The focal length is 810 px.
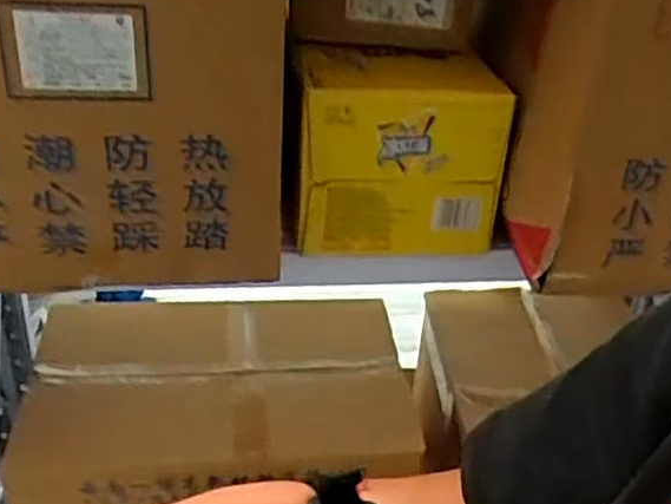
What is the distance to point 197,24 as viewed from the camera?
0.804 metres

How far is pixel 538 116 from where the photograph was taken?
86.3 centimetres

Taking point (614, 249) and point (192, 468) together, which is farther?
point (192, 468)

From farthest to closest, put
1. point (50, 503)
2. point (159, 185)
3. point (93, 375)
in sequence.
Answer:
point (93, 375), point (50, 503), point (159, 185)

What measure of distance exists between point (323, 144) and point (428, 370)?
726mm

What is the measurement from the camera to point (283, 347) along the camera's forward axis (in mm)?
1573

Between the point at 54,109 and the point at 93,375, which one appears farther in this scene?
the point at 93,375

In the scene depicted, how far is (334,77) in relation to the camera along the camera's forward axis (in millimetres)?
904

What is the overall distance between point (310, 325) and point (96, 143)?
804 mm

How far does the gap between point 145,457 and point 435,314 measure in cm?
56.7

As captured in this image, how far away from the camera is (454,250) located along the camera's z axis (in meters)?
1.005

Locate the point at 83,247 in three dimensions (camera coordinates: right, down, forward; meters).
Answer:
(-0.262, -0.005, 0.866)

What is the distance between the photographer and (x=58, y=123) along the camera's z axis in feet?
2.592

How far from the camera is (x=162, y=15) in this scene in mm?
801

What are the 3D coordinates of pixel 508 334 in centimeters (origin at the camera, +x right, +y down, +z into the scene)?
(32.2, 15.4, 148.7)

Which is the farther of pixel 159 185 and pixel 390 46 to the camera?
pixel 390 46

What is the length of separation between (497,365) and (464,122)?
2.306 ft

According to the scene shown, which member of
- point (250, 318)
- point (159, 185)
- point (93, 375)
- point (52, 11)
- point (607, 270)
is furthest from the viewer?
point (250, 318)

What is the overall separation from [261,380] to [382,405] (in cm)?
20.9

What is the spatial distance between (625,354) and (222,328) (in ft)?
4.172

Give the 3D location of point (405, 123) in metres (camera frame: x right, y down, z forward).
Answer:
(0.080, -0.146, 0.922)

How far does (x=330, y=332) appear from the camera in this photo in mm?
1565

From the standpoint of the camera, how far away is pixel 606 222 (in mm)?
893
